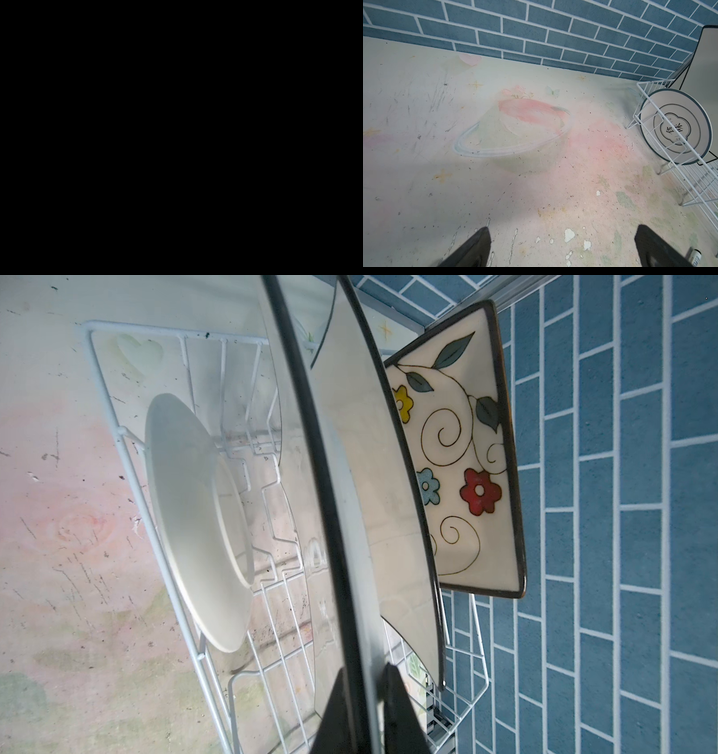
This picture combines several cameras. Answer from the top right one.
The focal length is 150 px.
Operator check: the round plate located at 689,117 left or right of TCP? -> My answer: right.
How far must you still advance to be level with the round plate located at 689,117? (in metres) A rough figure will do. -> About 0.25 metres.
